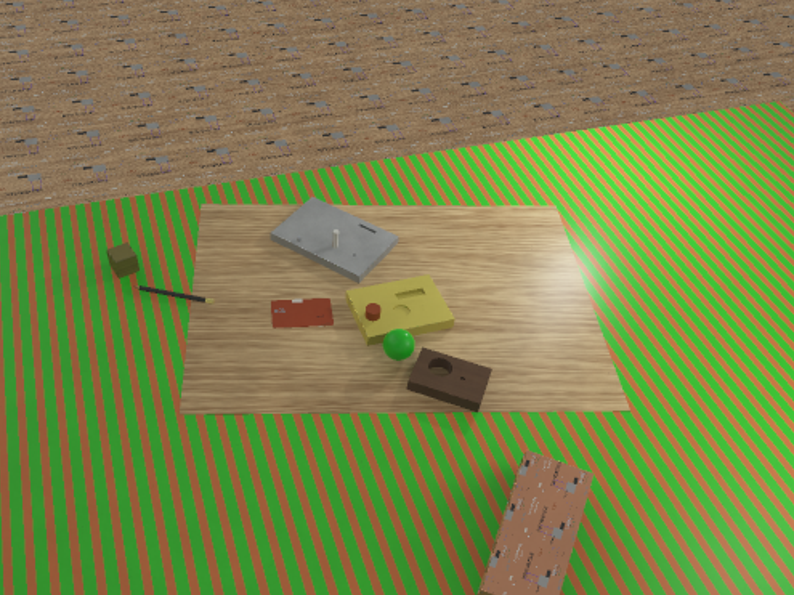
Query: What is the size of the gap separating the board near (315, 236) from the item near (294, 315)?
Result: about 2.0 inches
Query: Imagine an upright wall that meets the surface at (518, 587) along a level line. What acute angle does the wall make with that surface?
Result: about 76 degrees
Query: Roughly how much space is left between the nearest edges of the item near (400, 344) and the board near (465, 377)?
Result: about 0.3 inches
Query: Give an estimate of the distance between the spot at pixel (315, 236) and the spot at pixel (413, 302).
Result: about 7.8 inches
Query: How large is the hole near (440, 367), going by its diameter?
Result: about 1.3 inches
